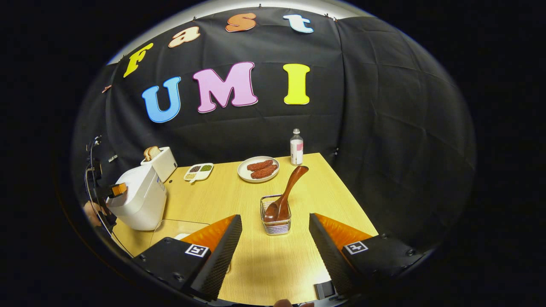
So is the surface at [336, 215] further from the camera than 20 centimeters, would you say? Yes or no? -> Yes
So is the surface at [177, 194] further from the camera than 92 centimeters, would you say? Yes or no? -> No
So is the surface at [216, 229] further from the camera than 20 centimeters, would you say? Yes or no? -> No
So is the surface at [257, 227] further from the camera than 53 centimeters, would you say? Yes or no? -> No
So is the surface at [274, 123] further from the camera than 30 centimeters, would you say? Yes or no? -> Yes
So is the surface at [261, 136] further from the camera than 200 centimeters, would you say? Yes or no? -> No
